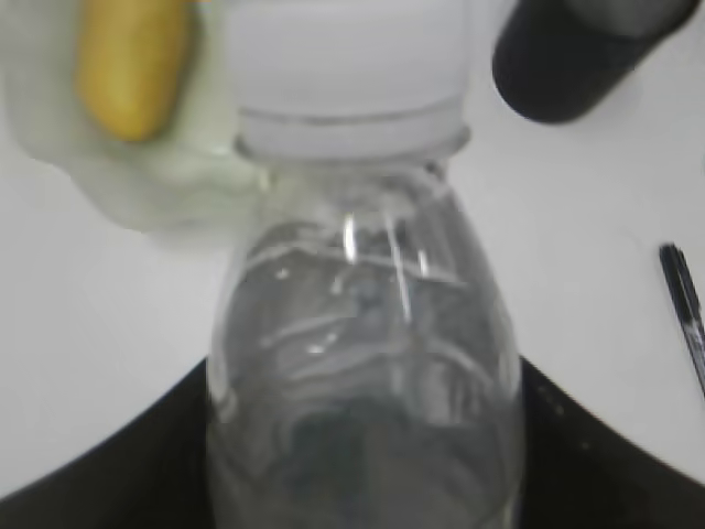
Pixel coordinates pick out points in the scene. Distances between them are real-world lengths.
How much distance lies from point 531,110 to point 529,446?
292 mm

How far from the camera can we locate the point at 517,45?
0.305 m

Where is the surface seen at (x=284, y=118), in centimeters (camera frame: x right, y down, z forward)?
(-4.4, -8.3, 35.3)

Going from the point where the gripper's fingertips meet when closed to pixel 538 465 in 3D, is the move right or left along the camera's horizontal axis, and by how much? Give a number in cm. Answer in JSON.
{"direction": "right", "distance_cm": 2.9}

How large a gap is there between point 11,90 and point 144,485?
0.303 m

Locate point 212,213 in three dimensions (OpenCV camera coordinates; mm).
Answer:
(-88, -20, 338)

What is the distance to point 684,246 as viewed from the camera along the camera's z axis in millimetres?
349

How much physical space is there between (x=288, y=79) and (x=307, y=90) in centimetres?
1.4

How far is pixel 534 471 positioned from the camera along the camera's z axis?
0.094 metres

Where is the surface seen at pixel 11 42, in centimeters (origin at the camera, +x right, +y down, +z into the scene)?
(-19.0, -11.3, 30.4)

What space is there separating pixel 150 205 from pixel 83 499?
0.952 feet

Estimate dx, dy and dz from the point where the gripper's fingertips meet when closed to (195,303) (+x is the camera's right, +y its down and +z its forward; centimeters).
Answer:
(-9.8, 0.4, 21.0)

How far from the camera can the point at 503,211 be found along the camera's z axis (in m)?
0.346

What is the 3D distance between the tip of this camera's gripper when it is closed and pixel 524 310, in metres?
0.242

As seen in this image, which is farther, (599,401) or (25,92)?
(599,401)

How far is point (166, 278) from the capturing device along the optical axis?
1.088 ft

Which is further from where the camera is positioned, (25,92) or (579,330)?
(579,330)

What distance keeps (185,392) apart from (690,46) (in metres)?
0.403

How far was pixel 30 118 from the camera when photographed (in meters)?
0.301

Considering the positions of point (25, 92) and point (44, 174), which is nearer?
point (25, 92)

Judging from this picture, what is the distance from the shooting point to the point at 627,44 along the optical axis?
0.851ft

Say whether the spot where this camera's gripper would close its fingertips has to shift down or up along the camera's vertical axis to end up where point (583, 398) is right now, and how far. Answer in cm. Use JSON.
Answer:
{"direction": "down", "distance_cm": 6.2}

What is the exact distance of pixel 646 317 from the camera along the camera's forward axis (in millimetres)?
342

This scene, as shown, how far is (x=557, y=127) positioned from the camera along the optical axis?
0.354 meters

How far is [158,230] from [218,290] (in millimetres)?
53
